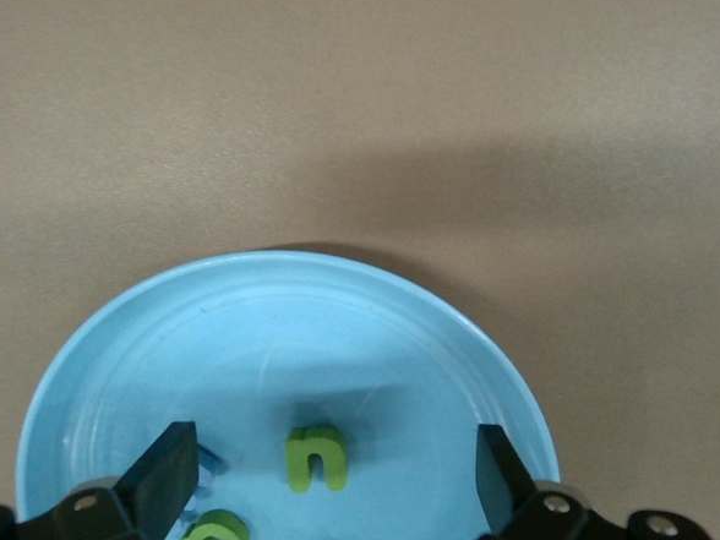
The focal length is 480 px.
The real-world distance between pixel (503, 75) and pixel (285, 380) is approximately fourteen centimetres.
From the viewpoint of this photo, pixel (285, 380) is nineteen centimetres away.
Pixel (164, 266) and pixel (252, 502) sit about ten centimetres from each other.
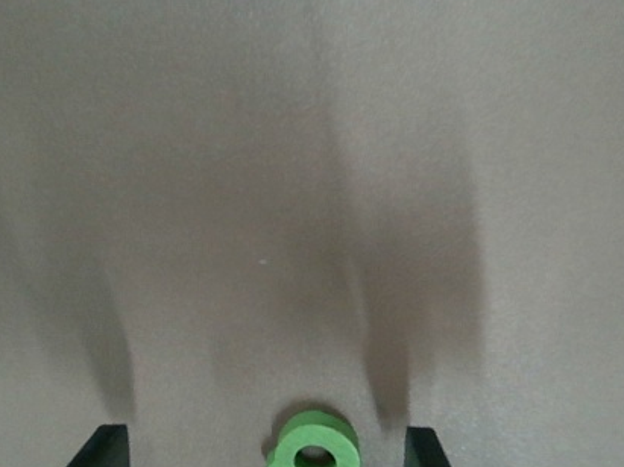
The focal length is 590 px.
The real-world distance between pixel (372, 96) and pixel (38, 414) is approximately thirteen centimetres.
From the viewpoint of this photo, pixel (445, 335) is sixteen centimetres away.
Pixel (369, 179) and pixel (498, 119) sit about four centimetres from each other.
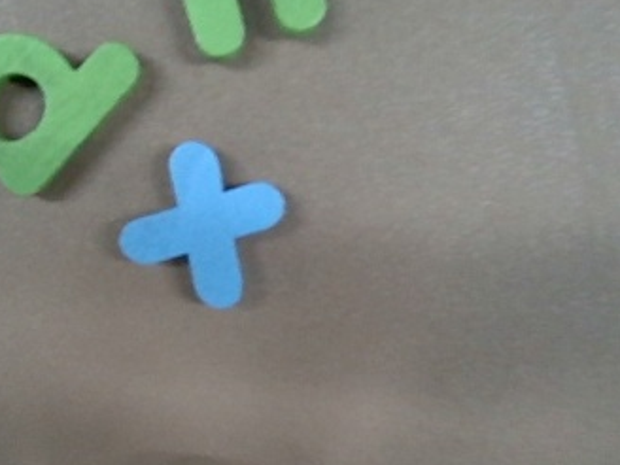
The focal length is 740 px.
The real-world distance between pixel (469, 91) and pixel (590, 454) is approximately eight centimetres.
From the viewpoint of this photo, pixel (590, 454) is fifteen centimetres away.
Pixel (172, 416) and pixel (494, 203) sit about seven centimetres from each other.
